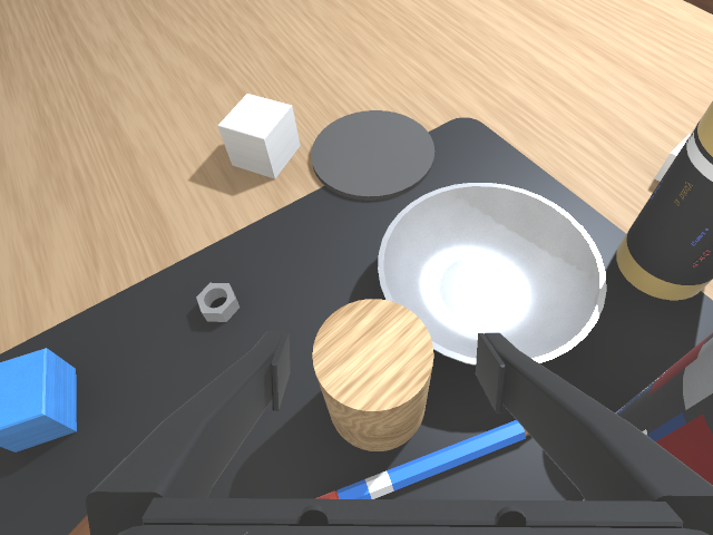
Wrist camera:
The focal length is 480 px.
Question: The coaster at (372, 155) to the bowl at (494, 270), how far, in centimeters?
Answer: The coaster at (372, 155) and the bowl at (494, 270) are 11.8 centimeters apart.

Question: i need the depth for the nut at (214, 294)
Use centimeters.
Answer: In camera coordinates, the nut at (214, 294) has a depth of 27.5 centimeters.

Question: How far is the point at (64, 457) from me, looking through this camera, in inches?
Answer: The point at (64, 457) sits 9.2 inches from the camera.

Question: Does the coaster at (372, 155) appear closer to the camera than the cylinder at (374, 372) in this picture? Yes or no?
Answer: no

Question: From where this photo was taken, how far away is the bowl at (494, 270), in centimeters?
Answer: The bowl at (494, 270) appears at a camera distance of 27.3 centimeters.

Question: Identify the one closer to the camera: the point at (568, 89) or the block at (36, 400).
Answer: In this photo, of the point at (568, 89) and the block at (36, 400), the one closer to the camera is the block at (36, 400).

